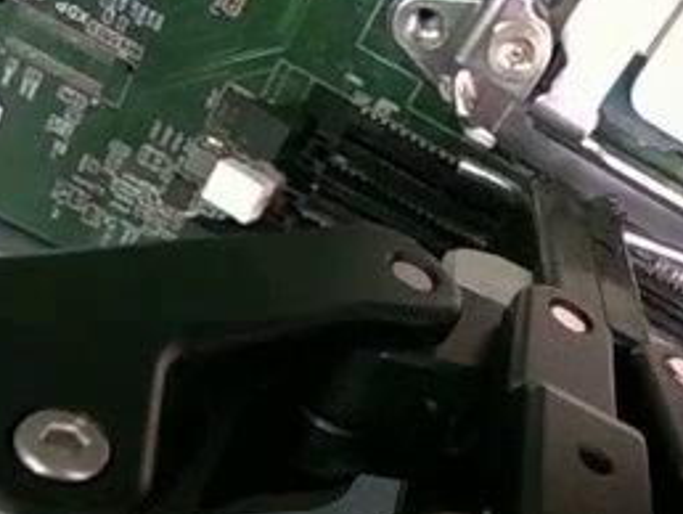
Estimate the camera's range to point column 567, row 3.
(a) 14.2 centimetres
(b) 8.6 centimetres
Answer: a
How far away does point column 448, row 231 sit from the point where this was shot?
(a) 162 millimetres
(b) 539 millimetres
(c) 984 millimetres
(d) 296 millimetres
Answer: a
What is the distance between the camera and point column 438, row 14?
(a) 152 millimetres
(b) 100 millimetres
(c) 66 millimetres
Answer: a
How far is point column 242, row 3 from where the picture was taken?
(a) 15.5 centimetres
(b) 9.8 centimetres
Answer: a
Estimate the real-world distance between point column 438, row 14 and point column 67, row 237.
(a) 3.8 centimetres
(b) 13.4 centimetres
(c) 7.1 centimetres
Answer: c
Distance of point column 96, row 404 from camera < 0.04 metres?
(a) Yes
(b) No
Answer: b
